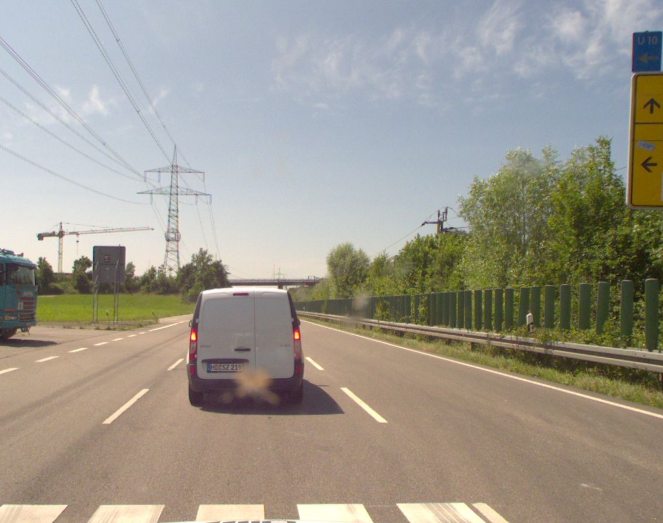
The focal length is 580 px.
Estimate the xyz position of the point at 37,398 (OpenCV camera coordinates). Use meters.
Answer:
(-4.84, 2.22, 8.67)

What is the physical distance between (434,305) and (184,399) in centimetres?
1456

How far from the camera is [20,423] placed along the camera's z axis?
22.0ft

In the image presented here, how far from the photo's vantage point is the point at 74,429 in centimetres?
647

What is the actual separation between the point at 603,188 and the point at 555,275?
4.10 m

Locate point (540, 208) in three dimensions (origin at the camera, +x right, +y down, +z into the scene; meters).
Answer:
(7.01, -1.72, 21.59)

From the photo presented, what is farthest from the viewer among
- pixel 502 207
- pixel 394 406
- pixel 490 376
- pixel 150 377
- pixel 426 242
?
pixel 426 242

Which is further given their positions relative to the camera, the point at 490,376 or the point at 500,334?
the point at 500,334

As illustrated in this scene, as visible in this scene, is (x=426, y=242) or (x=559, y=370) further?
(x=426, y=242)

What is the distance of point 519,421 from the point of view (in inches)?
302

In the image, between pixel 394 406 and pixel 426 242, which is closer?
pixel 394 406

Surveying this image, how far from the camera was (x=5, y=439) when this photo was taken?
5842mm

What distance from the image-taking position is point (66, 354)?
16346 mm

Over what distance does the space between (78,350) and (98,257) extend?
74.0 ft

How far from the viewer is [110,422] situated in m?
6.92

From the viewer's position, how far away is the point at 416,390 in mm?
10202

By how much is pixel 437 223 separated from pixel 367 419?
44.0 m

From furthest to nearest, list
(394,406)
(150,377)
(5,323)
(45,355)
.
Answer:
(5,323), (45,355), (150,377), (394,406)

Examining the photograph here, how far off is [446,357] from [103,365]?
928cm

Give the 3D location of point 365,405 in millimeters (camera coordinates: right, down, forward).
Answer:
(437, 2112, 8532)

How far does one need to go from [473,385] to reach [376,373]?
236 cm

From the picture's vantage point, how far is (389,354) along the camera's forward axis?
17667mm

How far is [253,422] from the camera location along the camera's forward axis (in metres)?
7.34
